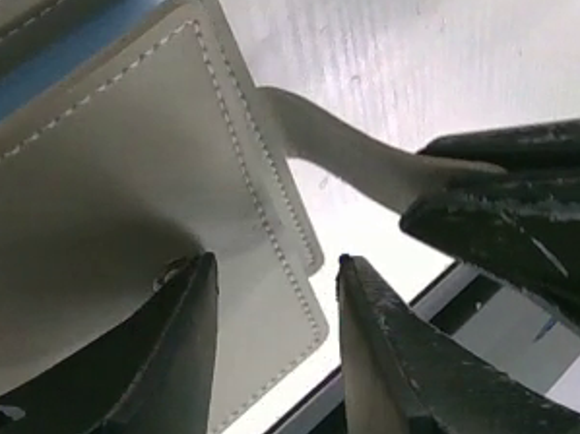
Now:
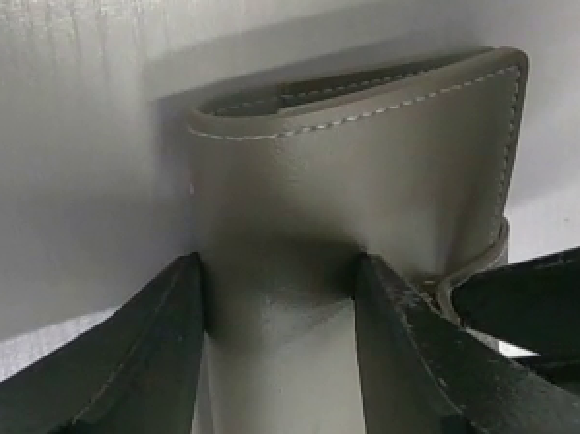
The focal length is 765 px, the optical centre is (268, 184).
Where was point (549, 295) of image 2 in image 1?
moved
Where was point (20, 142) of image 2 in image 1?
out of view
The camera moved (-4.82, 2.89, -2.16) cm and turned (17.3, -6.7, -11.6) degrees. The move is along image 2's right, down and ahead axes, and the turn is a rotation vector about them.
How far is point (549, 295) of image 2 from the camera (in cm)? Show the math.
In image 1: it moved, so can't triangulate
Depth by eye ≈ 15.6 cm
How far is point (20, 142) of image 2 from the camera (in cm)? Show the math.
In image 1: out of view, so can't triangulate
Depth by eye ≈ 12.2 cm
